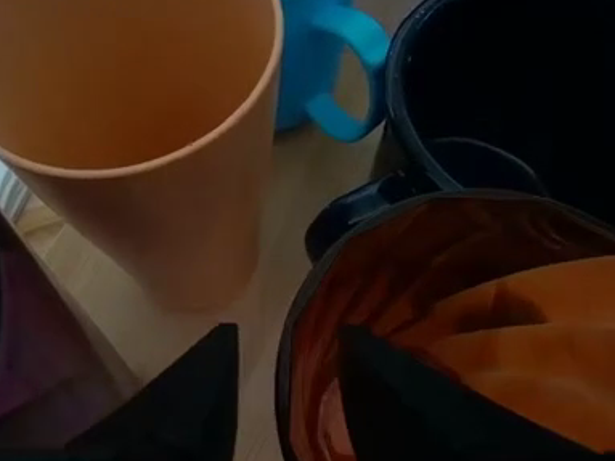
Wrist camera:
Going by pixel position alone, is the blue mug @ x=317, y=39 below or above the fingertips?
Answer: Above
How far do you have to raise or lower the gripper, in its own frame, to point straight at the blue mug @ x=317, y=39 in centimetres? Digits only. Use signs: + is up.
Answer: 6.7
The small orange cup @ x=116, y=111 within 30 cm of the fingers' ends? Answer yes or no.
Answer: Yes
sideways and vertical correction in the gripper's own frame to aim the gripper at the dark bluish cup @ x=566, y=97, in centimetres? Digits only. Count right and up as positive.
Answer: (11.2, 4.7)
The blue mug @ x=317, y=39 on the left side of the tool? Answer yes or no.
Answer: No
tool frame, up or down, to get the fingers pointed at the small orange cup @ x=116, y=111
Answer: up
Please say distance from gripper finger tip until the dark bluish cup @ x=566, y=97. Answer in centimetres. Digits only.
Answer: 16.5
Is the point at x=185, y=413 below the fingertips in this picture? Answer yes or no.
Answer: Yes
